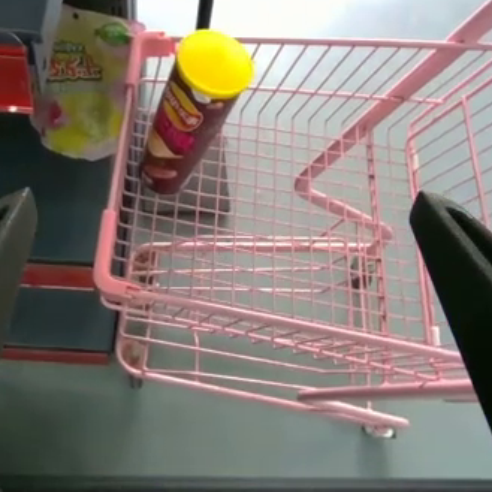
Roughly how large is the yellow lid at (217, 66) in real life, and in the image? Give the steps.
Physical span ~ 6.8 cm
Edge pixels: (186, 35), (241, 90)
Apparent span = sqrt((241 - 186)**2 + (90 - 35)**2) = 78 px
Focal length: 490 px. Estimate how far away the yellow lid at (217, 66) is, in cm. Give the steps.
Distance from the camera = focal length * physical span / apparent span = 490 * 6.8 / 78 = 42.7 cm
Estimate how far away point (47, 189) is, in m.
0.70
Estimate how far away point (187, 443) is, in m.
1.06
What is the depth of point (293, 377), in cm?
112.5
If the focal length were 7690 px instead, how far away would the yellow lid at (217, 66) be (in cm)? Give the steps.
Distance from the camera = focal length * physical span / apparent span = 7690 * 6.8 / 78 = 670.4 cm
